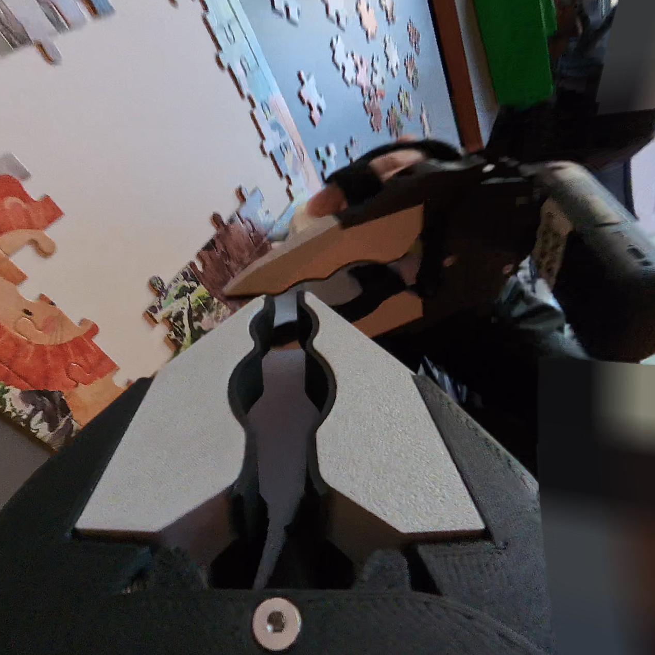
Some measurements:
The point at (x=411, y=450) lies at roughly 7.8cm from the camera.
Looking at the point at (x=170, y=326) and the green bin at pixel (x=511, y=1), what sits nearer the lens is the point at (x=170, y=326).
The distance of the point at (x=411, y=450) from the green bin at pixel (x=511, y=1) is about 98.4cm.
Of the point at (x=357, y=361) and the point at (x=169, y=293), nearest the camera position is the point at (x=357, y=361).
